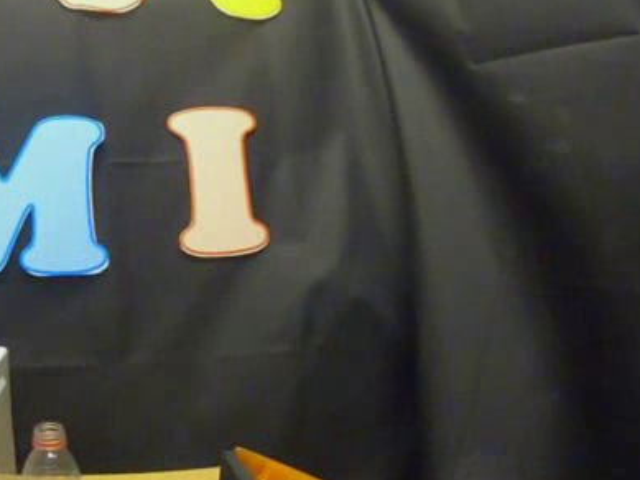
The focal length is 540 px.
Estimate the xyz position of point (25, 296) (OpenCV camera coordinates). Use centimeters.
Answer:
(-47.2, 10.9, 76.0)

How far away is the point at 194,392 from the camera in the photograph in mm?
865

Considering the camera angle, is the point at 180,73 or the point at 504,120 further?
the point at 180,73

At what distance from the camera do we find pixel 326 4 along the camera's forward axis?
1.069 meters

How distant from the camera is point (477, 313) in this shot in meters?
0.807

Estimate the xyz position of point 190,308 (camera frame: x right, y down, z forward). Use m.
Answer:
(-0.219, 0.133, 0.881)

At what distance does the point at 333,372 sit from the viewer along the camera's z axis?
0.952 m

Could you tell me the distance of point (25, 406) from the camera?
740mm

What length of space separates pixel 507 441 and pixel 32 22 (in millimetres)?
1168

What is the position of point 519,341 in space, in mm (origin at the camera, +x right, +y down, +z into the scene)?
(315, 161, 756)

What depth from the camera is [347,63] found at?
1038 mm

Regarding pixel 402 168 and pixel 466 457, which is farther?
pixel 402 168

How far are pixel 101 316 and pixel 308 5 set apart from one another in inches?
33.20

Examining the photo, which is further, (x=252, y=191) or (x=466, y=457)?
(x=252, y=191)

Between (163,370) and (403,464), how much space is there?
0.543 metres

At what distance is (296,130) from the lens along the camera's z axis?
1011mm

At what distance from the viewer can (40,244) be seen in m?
0.778

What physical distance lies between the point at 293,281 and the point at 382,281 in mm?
164

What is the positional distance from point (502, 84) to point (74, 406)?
898mm

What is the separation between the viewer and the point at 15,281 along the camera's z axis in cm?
75.5

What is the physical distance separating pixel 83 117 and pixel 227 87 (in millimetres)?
286
